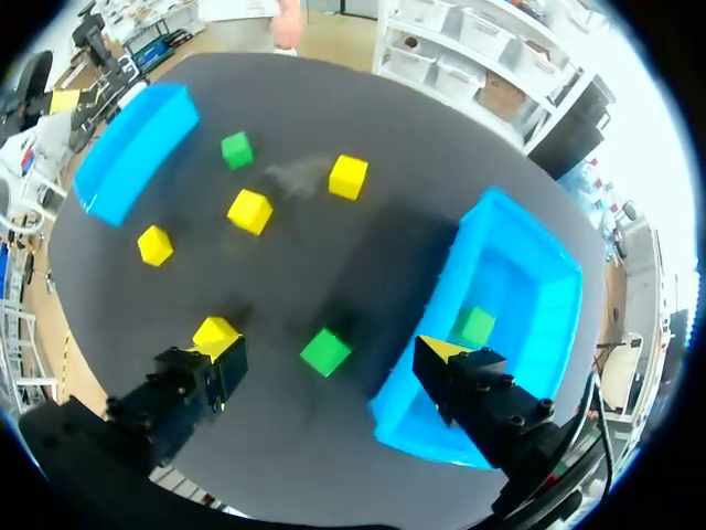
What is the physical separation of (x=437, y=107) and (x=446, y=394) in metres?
0.380

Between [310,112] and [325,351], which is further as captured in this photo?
[310,112]

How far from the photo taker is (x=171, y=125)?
23.2 cm

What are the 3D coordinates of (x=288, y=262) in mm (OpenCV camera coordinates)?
(-49, 4, 223)

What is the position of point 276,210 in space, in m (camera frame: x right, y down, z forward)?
(-0.066, -0.050, 0.238)

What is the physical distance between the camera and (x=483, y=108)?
1.034m

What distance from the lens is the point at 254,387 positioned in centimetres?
19.1

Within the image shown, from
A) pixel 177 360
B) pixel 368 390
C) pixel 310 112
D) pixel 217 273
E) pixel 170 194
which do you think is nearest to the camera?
pixel 177 360

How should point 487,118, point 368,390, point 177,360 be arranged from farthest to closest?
point 487,118
point 368,390
point 177,360

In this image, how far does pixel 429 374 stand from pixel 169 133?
1.307ft

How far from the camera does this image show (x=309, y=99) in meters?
0.286

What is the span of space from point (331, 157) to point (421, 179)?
10.9 centimetres

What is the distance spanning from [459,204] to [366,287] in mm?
148

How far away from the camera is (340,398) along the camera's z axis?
19.0 cm

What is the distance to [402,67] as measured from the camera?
1.037 m

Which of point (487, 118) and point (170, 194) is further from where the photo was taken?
point (487, 118)

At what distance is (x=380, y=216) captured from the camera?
0.236m

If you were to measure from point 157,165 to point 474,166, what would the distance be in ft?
1.493

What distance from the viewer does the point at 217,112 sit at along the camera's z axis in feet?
0.927

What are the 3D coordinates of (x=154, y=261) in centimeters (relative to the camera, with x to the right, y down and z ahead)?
(-20.9, 0.4, 20.5)

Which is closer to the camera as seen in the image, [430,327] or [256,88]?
[430,327]

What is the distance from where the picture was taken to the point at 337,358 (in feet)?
0.564

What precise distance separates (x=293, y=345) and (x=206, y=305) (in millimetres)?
101
